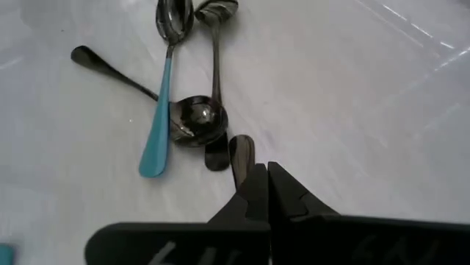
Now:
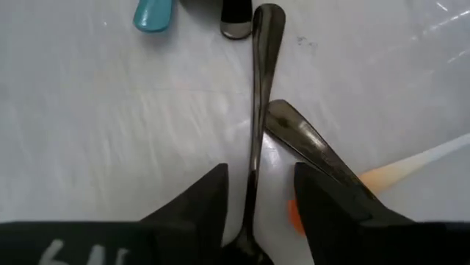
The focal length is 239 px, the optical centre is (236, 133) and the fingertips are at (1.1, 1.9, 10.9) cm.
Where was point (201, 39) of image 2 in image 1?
[192, 170]
